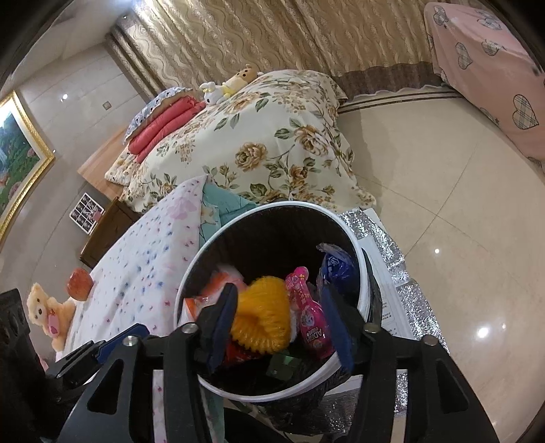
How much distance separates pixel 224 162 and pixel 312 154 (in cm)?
38.1

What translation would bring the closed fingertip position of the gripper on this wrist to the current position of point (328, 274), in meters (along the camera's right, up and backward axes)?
(0.038, 0.006, -0.026)

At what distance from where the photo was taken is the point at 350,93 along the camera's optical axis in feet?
4.612

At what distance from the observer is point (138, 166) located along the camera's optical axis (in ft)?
3.964

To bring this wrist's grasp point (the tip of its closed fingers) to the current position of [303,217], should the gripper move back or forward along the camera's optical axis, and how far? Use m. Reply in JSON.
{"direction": "forward", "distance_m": 0.088}

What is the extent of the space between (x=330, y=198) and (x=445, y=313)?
23.11 inches

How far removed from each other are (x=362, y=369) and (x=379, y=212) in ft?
2.368

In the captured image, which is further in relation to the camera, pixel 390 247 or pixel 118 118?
pixel 118 118

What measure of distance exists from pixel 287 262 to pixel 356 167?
78.1cm

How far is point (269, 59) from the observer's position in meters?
1.294

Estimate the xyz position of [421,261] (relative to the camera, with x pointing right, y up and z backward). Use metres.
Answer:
(0.429, -0.080, -0.510)

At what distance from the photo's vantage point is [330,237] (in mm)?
200

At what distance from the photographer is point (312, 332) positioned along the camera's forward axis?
0.183 meters

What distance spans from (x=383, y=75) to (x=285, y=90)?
3.919 ft

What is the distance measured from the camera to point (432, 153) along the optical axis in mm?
728

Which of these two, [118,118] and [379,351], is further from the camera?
[118,118]

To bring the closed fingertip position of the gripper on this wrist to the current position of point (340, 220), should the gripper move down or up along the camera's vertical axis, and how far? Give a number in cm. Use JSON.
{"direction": "up", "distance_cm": 4.8}

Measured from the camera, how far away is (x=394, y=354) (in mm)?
60

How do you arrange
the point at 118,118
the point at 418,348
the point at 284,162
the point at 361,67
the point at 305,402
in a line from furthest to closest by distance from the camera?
1. the point at 118,118
2. the point at 361,67
3. the point at 284,162
4. the point at 305,402
5. the point at 418,348

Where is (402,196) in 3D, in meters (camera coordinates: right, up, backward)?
(0.473, 0.143, -0.684)

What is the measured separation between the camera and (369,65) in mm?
1152

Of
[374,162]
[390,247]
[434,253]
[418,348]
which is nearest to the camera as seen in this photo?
[418,348]

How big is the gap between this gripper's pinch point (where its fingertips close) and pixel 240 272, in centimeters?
14.7

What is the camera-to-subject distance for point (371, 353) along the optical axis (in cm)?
6.4

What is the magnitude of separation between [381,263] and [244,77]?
122.3 centimetres

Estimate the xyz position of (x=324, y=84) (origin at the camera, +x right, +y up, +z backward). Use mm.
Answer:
(294, 918, -1024)

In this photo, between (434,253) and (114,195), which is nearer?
(434,253)
